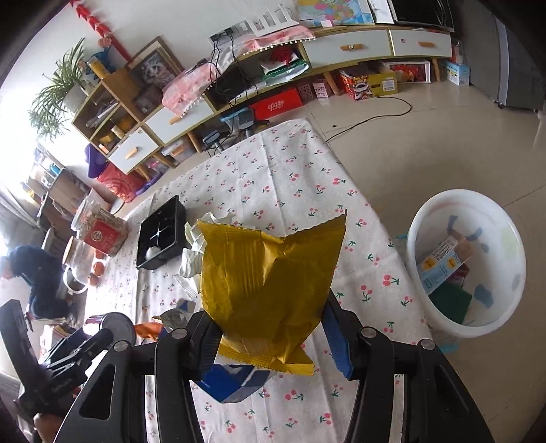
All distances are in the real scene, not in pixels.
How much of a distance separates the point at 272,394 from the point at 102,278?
1.709ft

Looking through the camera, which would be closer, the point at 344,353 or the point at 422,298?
the point at 344,353

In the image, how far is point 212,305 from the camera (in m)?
0.091

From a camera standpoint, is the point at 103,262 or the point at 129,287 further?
the point at 103,262

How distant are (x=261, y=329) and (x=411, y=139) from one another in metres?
0.877

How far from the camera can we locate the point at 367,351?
6.8 centimetres

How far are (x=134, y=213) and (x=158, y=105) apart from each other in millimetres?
858

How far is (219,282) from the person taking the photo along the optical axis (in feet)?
0.288

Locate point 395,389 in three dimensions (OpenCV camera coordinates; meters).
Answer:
(0.114, 0.140, 0.135)

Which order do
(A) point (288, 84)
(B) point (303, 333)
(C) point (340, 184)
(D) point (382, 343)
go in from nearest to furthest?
(D) point (382, 343) < (B) point (303, 333) < (C) point (340, 184) < (A) point (288, 84)

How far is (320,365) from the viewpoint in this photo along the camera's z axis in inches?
6.83

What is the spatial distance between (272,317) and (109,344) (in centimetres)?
20.1

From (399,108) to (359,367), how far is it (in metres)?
1.097

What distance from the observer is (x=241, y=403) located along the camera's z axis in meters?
0.179

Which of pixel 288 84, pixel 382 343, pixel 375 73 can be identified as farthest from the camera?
pixel 288 84

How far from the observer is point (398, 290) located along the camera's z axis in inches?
7.15

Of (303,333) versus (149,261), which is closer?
(303,333)

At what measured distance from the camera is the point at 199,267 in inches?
9.09

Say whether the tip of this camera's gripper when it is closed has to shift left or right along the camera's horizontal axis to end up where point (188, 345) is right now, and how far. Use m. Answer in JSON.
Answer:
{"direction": "left", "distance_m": 0.036}

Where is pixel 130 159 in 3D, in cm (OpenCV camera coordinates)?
(-91.7, -51.3, 104.5)

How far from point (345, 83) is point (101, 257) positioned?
4.269ft

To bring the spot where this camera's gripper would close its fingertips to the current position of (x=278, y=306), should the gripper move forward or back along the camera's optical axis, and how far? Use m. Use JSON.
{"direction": "back", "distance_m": 0.039}

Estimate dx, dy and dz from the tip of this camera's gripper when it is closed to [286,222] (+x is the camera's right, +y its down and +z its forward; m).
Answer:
(0.014, -0.060, 0.139)

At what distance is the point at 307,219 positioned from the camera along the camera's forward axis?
0.846 feet

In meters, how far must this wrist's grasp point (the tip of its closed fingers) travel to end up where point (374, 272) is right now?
0.127

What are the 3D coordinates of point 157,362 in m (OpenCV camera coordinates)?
(-0.041, 0.043, 0.057)

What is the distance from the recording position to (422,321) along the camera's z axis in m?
0.156
